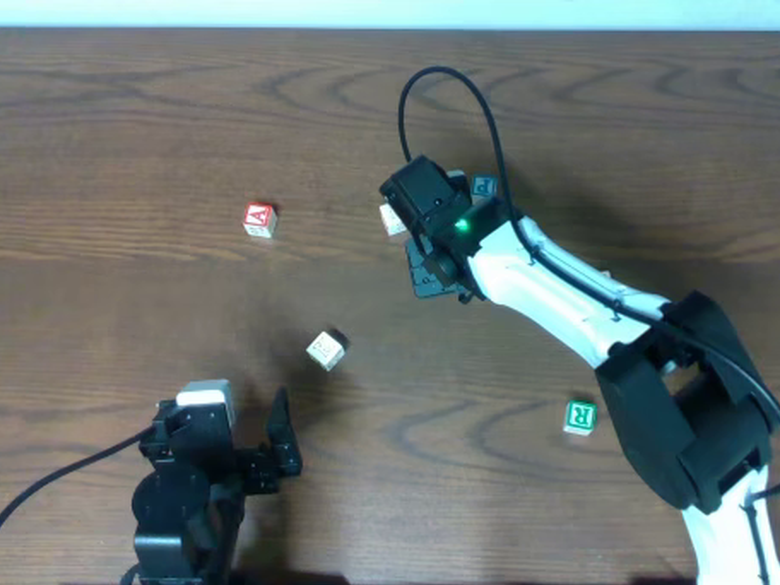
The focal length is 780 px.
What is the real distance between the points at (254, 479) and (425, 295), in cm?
25.5
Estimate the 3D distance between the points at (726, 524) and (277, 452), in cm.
40.0
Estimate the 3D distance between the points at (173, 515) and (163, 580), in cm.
6.2
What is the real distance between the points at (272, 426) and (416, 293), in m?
0.211
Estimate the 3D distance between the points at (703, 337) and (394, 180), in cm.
33.8
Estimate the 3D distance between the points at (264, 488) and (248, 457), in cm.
5.0
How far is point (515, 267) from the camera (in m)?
0.603
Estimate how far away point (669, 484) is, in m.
0.521
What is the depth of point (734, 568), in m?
0.605
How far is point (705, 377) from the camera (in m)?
0.551
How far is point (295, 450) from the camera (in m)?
0.730
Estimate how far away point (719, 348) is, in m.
0.507
